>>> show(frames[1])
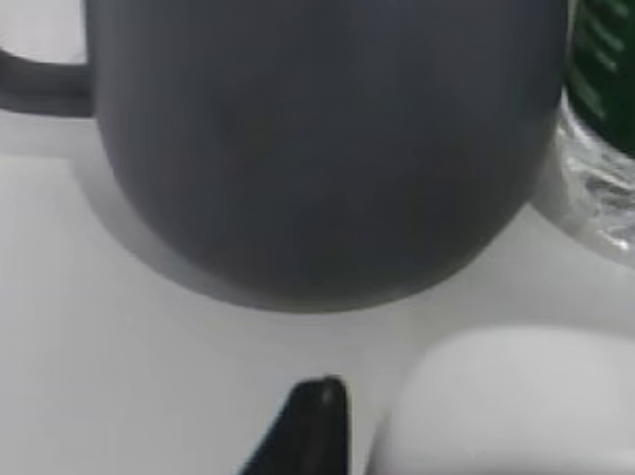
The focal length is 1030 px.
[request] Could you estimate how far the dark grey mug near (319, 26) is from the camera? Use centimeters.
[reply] 14.8
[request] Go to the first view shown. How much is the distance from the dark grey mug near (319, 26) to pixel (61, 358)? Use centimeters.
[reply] 7.9
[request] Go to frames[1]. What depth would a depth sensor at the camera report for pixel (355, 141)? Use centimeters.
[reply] 16.1
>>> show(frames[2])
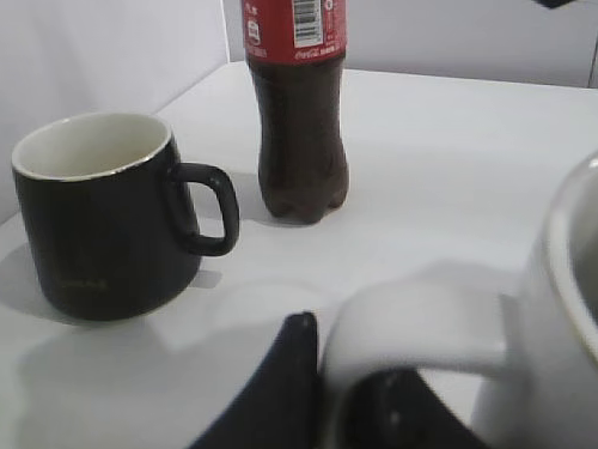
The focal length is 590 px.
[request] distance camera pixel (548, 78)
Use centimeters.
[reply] 61.4
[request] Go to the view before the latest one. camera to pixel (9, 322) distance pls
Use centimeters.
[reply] 19.3
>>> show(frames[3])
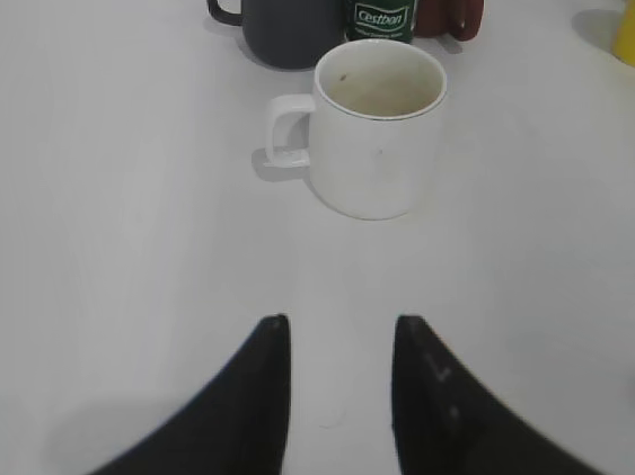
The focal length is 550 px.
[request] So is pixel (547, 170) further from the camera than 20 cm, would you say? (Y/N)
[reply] Y
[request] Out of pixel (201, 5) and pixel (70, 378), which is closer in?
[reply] pixel (70, 378)
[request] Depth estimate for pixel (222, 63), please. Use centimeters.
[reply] 48.2
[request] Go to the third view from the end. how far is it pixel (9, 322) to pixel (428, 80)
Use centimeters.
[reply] 9.1
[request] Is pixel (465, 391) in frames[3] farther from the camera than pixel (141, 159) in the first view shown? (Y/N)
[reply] N
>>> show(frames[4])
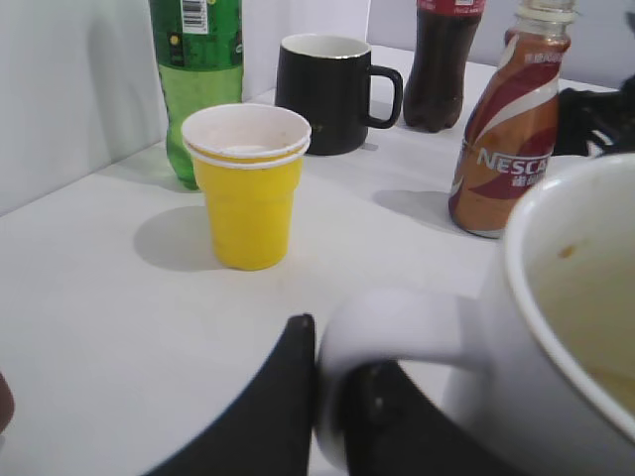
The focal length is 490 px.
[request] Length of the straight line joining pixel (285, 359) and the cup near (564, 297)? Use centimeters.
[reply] 7.8
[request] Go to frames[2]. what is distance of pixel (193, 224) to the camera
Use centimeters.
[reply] 34.4
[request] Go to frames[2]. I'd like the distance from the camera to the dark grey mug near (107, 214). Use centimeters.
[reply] 29.6
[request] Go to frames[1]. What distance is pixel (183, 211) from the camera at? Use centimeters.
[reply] 17.9
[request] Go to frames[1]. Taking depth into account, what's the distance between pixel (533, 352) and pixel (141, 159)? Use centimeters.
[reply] 10.4
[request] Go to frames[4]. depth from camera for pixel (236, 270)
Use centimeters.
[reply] 29.9
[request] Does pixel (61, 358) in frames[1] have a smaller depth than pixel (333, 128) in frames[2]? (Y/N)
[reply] Y
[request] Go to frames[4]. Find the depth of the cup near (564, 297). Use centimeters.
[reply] 12.8
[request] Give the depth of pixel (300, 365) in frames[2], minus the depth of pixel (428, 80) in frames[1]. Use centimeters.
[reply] -6.2
